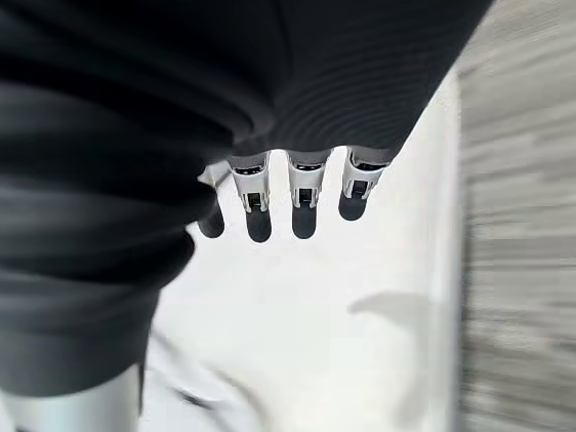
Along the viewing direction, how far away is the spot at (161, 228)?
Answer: 5.9 centimetres
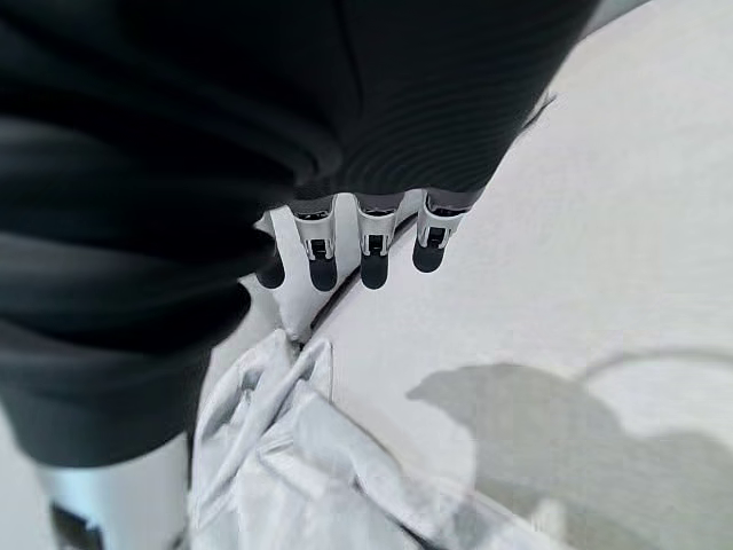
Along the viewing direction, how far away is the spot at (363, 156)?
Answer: 7.4 centimetres
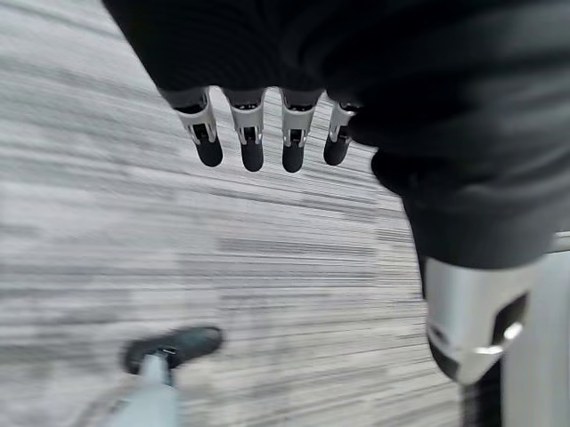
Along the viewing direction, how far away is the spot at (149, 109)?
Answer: 59.2 centimetres
